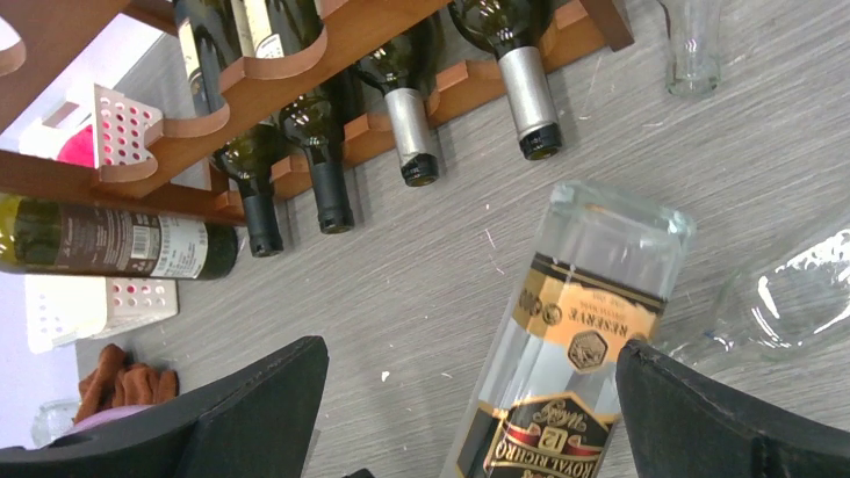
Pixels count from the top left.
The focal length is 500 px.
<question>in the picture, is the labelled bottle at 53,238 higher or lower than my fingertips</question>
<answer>In the picture, the labelled bottle at 53,238 appears higher than the fingertips.</answer>
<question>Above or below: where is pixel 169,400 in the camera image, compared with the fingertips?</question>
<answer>Pixel 169,400 appears below the fingertips in the camera image.</answer>
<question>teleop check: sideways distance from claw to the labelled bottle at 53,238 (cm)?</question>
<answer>That's 34.4 cm to the left.</answer>
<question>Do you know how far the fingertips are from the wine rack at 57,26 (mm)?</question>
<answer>Close to 263 mm.</answer>
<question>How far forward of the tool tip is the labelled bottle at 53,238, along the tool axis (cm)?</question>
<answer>Looks like 21.0 cm.</answer>
